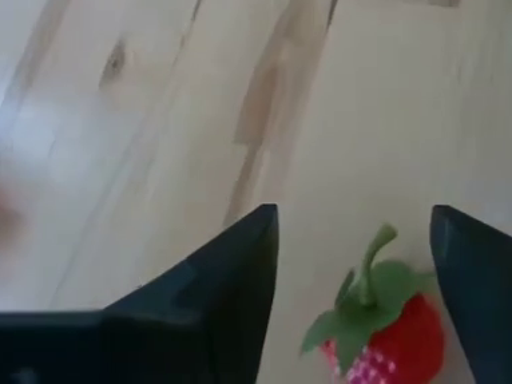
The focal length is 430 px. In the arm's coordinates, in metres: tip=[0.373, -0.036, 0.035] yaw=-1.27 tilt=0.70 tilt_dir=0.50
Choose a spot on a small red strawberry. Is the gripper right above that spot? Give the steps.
Small red strawberry: at (382, 333)
Where the gripper would land: (364, 237)
Offset right in the picture ≈ 0.004 m
Offset up in the picture ≈ -0.026 m
Picture right, in the arm's axes = (cos(yaw), sin(yaw)) = (cos(-1.27), sin(-1.27)) = (0.296, -0.955)
Picture up, in the arm's axes = (-sin(yaw), cos(yaw)) = (0.955, 0.296)
Move = offset right × picture right + offset up × picture up = 0.004 × (0.296, -0.955) + (-0.026) × (0.955, 0.296) = (-0.024, -0.012) m
New position = tip + move = (0.373, -0.036) + (-0.024, -0.012) = (0.349, -0.048) m
Distance to move = √((-0.024)² + (-0.012)²) = 0.027 m
Lined up (within 0.02 m)? 0.027 ≥ 0.02, so no
